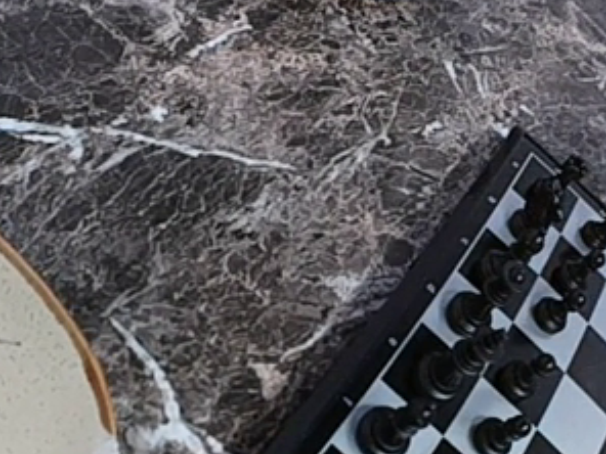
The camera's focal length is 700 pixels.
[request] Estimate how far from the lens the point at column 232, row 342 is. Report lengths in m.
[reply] 0.255 meters from the camera.
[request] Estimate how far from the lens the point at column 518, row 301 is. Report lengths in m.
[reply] 0.290 meters from the camera.
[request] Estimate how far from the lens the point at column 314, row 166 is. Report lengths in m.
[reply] 0.312 meters from the camera.
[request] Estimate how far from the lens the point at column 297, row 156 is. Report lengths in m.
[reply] 0.311 meters from the camera.
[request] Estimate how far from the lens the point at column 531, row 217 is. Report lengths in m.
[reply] 0.307 meters from the camera.
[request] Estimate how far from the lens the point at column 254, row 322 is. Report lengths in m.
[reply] 0.262 meters from the camera.
